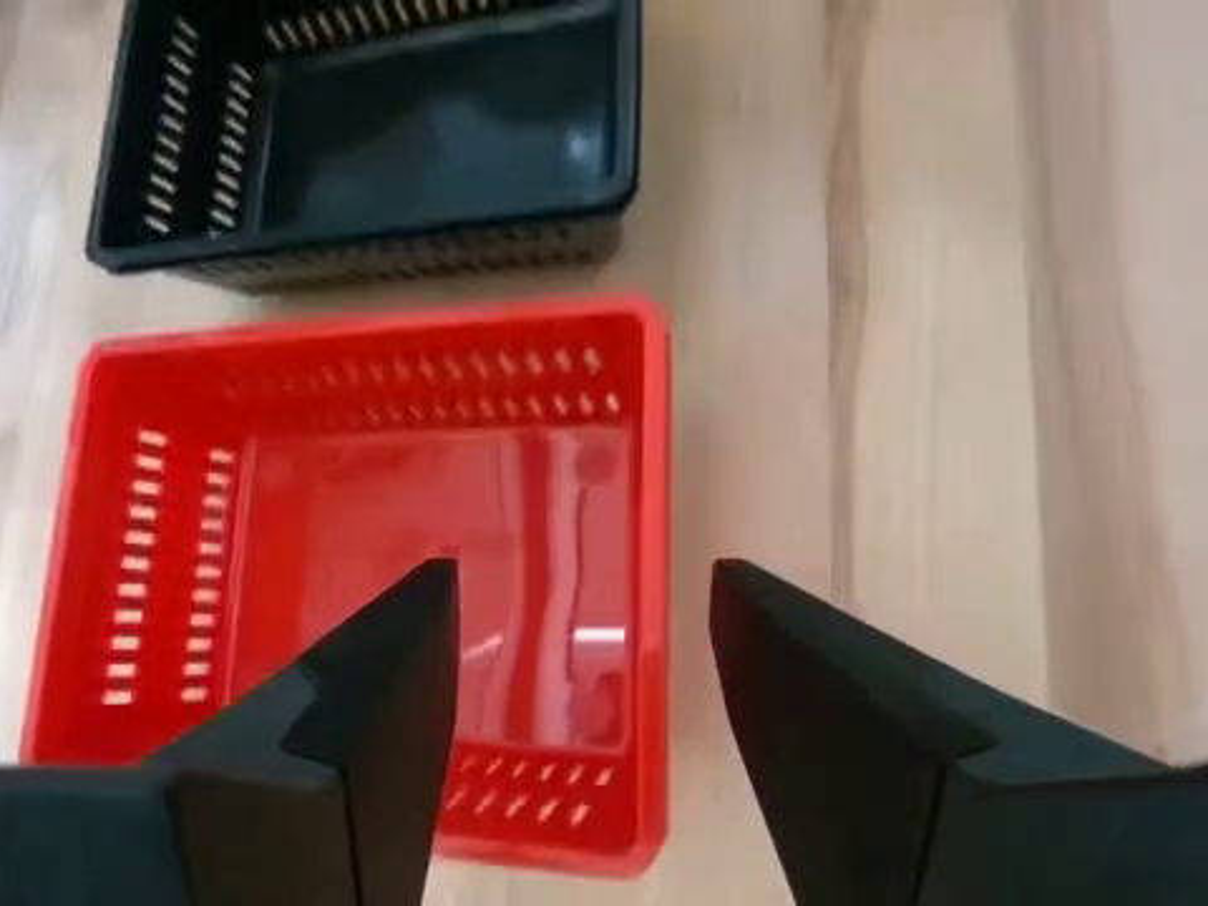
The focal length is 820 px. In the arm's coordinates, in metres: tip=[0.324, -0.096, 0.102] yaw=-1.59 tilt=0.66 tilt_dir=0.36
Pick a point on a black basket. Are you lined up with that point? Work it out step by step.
Black basket: at (366, 139)
Where the gripper would land, going straight down: (636, 624)
Error right in the picture ≈ -0.091 m
Error up in the picture ≈ 0.164 m
Picture right, in the arm's axes = (cos(yaw), sin(yaw)) = (cos(-1.59), sin(-1.59)) = (-0.019, -1.000)
Picture up, in the arm's axes = (-sin(yaw), cos(yaw)) = (1.000, -0.019)
Move = error right × picture right + error up × picture up = -0.091 × (-0.019, -1.000) + 0.164 × (1.000, -0.019) = (0.166, 0.088) m
Goal = tip + move = (0.324, -0.096) + (0.166, 0.088) = (0.490, -0.008) m
Length of the move = √(0.166² + 0.088²) = 0.188 m
Lined up (within 0.02 m)? 0.188 ≥ 0.02, so no
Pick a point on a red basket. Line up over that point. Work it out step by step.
Red basket: at (305, 454)
Where the gripper would land, going straight down: (636, 624)
Error right in the picture ≈ -0.106 m
Error up in the picture ≈ 0.056 m
Picture right, in the arm's axes = (cos(yaw), sin(yaw)) = (cos(-1.59), sin(-1.59)) = (-0.019, -1.000)
Picture up, in the arm's axes = (-sin(yaw), cos(yaw)) = (1.000, -0.019)
Move = error right × picture right + error up × picture up = -0.106 × (-0.019, -1.000) + 0.056 × (1.000, -0.019) = (0.058, 0.105) m
Goal = tip + move = (0.324, -0.096) + (0.058, 0.105) = (0.382, 0.009) m
Length of the move = √(0.058² + 0.105²) = 0.120 m
Lined up before the move (within 0.02 m)? 0.120 ≥ 0.02, so no
